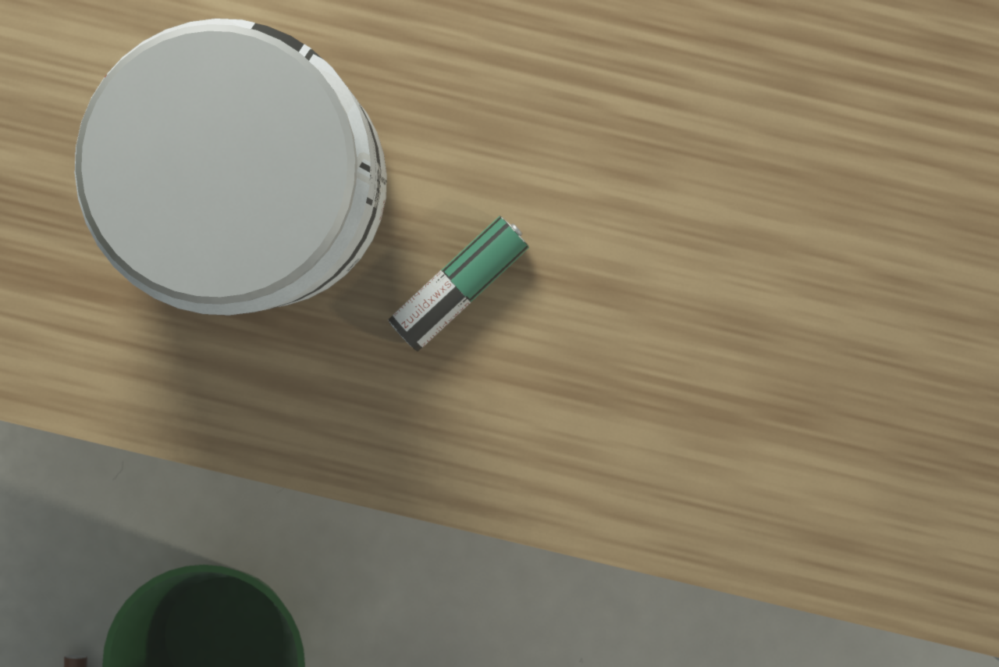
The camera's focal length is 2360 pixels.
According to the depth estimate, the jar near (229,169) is 0.634 meters from the camera.
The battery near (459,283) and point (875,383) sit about 0.141 meters from each other.
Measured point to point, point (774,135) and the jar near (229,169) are 0.214 meters apart.
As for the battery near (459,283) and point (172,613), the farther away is point (172,613).
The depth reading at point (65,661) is 1.075 meters.
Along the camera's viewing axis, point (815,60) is 0.771 meters out.
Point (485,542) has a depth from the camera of 1.083 meters.
